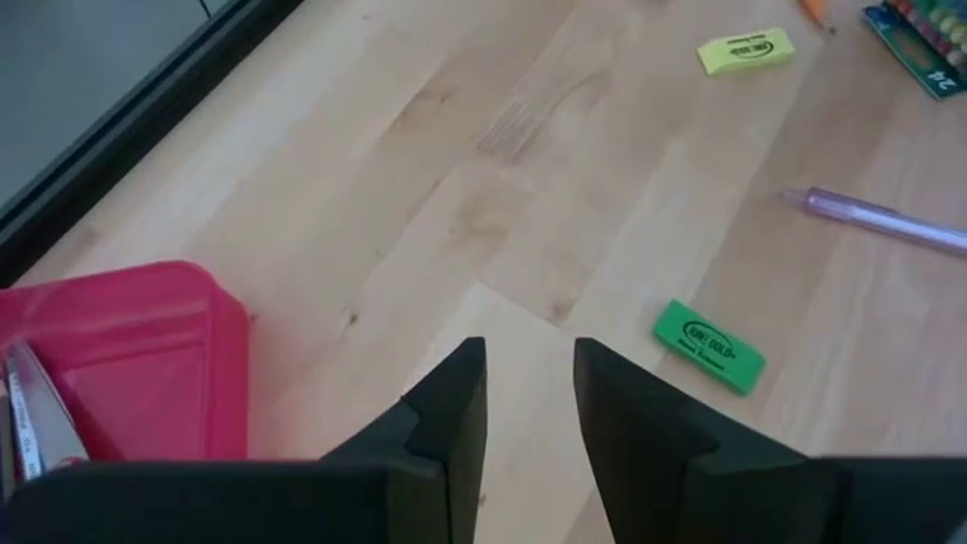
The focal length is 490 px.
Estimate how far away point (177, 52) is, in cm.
28.3
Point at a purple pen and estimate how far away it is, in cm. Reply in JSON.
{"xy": [837, 206], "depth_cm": 23.9}
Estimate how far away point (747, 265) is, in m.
0.24
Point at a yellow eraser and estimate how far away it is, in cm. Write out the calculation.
Location: (763, 47)
Edge pixels: (702, 59), (789, 42)
Size in pixels = sqrt((789 - 702)^2 + (59 - 42)^2) = 89 px
True size ≈ 5.0 cm
Distance from the camera = focal length * true size / size in pixels = 490 * 5.0 / 89 = 27.5 cm
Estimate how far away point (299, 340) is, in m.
0.23
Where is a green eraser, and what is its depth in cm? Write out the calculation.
Location: (730, 360)
Edge pixels: (662, 316), (757, 377)
Size in pixels = sqrt((757 - 662)^2 + (377 - 316)^2) = 113 px
True size ≈ 4.7 cm
Distance from the camera = focal length * true size / size in pixels = 490 * 4.7 / 113 = 20.4 cm
